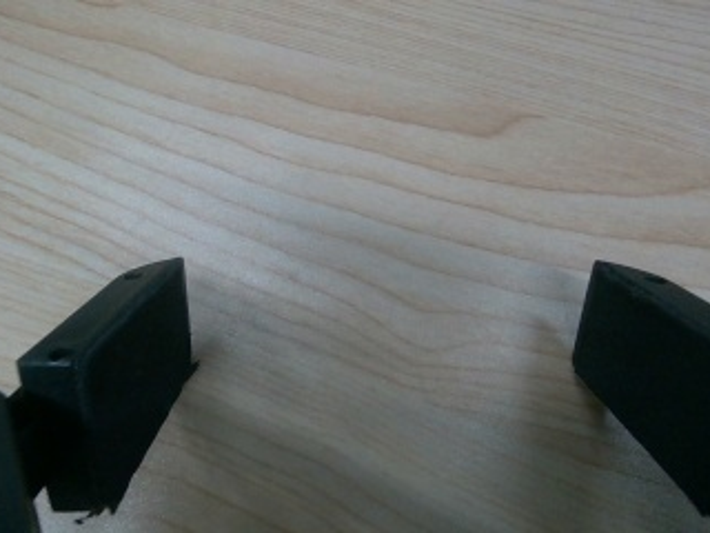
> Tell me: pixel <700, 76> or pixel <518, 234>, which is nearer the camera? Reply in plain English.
The closer one is pixel <518, 234>.
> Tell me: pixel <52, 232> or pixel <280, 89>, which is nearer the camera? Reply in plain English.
The closer one is pixel <52, 232>.
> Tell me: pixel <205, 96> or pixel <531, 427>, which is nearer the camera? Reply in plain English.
The closer one is pixel <531, 427>.
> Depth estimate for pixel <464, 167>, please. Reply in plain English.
12.5 cm.
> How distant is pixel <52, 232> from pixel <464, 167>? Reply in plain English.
Just about 10.3 cm.
